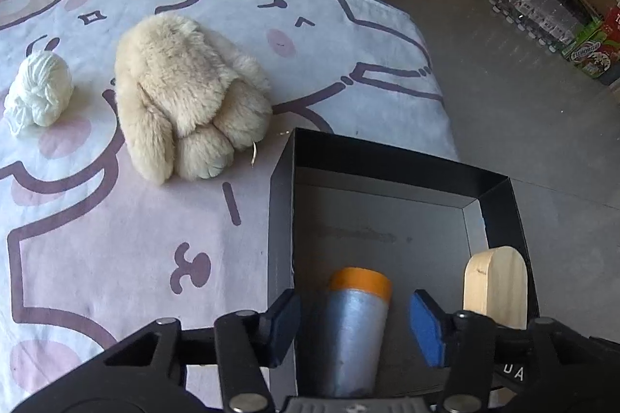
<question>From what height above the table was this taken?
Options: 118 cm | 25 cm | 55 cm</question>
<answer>25 cm</answer>
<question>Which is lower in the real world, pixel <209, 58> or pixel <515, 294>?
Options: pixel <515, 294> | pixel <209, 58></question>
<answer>pixel <209, 58></answer>
